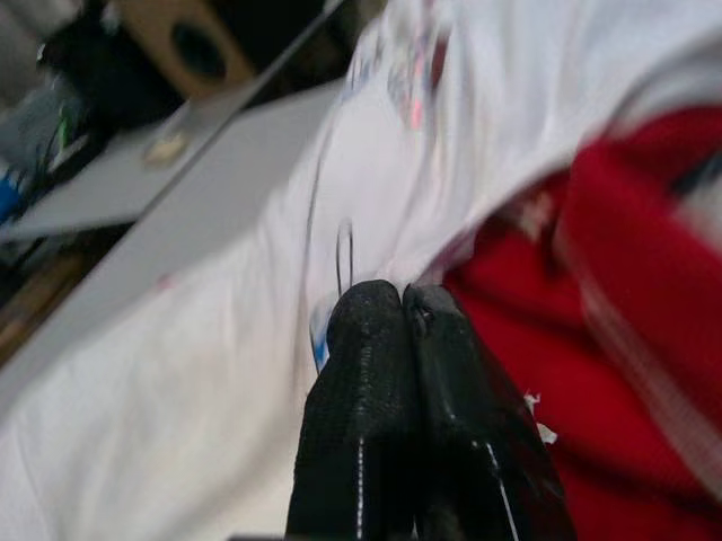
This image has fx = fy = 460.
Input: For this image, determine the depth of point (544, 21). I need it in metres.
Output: 0.160 m
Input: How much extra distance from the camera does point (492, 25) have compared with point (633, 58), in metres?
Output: 0.047 m
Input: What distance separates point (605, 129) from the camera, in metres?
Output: 0.126 m
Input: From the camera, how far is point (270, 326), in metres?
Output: 0.171 m
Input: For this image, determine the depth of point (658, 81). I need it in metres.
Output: 0.123 m
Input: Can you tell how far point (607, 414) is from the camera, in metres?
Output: 0.107 m
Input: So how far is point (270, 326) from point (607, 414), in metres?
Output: 0.114 m
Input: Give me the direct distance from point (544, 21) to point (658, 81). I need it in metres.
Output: 0.055 m
